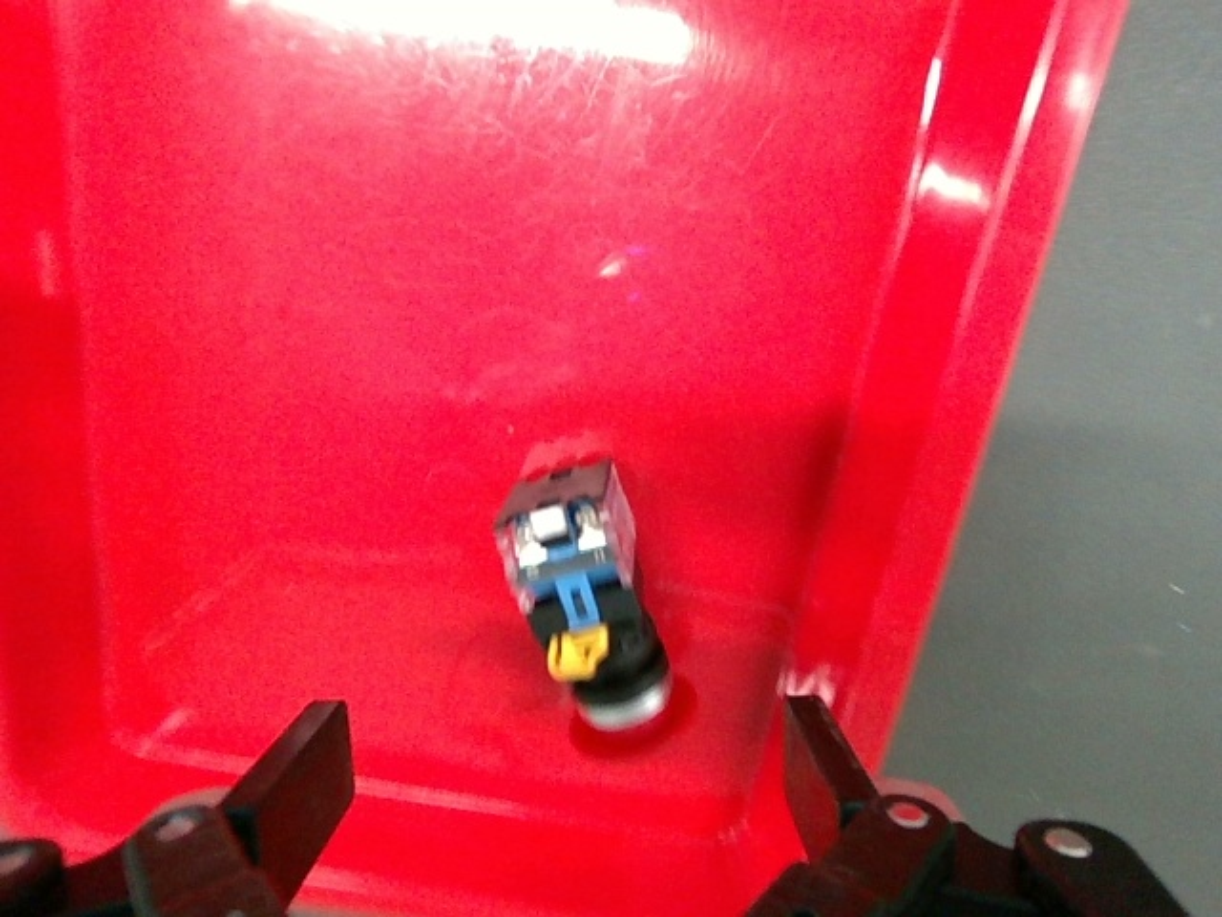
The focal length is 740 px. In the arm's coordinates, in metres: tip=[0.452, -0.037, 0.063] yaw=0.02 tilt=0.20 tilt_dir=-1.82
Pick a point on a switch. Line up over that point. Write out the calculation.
Switch: pixel (573, 572)
Spot straight below the gripper: (581, 685)
Error right in the picture ~ -0.001 m
Error up in the picture ~ 0.029 m
Picture right, in the arm's axes = (cos(yaw), sin(yaw)) = (cos(0.02), sin(0.02)) = (1.000, 0.020)
Picture up, in the arm's axes = (-sin(yaw), cos(yaw)) = (-0.020, 1.000)
Move = error right * picture right + error up * picture up = -0.001 * (1.000, 0.020) + 0.029 * (-0.020, 1.000) = (-0.002, 0.029) m
New position = tip + move = (0.452, -0.037) + (-0.002, 0.029) = (0.450, -0.008) m
Length of the move = sqrt((-0.002)**2 + 0.029**2) = 0.029 m
Lined up to begin with (within 0.02 m)? 0.029 >= 0.02, so no
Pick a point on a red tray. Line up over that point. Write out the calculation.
Red tray: pixel (382, 342)
Spot straight below the gripper: (581, 685)
Error right in the picture ~ -0.055 m
Error up in the picture ~ 0.083 m
Picture right, in the arm's axes = (cos(yaw), sin(yaw)) = (cos(0.02), sin(0.02)) = (1.000, 0.020)
Picture up, in the arm's axes = (-sin(yaw), cos(yaw)) = (-0.020, 1.000)
Move = error right * picture right + error up * picture up = -0.055 * (1.000, 0.020) + 0.083 * (-0.020, 1.000) = (-0.057, 0.082) m
New position = tip + move = (0.452, -0.037) + (-0.057, 0.082) = (0.395, 0.045) m
Length of the move = sqrt((-0.057)**2 + 0.082**2) = 0.100 m
Lined up to begin with (within 0.02 m)? 0.100 >= 0.02, so no
